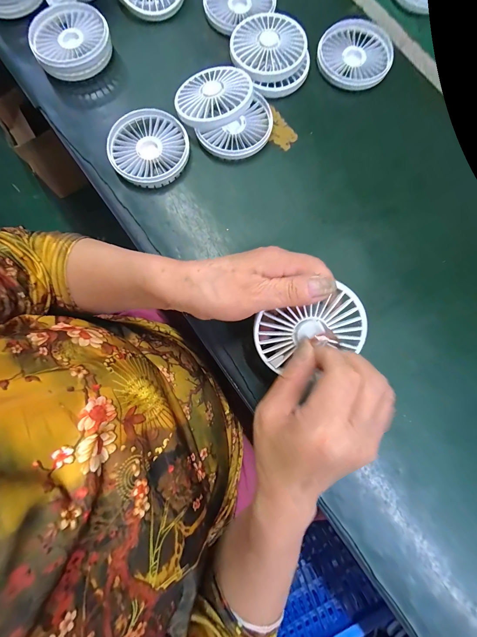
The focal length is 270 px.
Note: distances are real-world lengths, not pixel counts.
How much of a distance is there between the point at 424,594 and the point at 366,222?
35.4 cm

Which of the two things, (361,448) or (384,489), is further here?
(384,489)

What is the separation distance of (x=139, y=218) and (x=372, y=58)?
0.341m

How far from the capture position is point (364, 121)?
0.332m

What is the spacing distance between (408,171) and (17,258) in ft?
1.380

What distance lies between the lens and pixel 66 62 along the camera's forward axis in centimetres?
30.4

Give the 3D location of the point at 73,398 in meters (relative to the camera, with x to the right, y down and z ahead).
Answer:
(-0.111, 0.054, 0.181)

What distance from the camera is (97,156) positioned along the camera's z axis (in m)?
0.305

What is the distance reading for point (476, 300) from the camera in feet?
0.926

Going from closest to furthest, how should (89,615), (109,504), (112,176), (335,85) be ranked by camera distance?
(89,615)
(109,504)
(112,176)
(335,85)

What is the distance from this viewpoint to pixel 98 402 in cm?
19.3

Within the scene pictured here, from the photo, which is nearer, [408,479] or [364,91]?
[408,479]

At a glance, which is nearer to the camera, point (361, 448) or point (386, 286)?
point (361, 448)

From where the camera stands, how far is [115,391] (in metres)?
0.208

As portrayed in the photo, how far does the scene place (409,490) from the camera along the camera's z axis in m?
0.252

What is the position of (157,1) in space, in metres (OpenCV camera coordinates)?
(-0.103, -0.401, 0.340)

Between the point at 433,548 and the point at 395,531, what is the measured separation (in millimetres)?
35

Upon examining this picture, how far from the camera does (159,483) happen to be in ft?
0.684

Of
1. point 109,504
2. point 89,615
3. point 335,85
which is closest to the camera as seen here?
point 89,615

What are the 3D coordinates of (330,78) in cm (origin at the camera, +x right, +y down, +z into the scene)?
(11.4, -29.5, 32.9)

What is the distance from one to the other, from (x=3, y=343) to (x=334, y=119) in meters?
0.401

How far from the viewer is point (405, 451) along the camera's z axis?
10.09 inches

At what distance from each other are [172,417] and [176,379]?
6.7cm
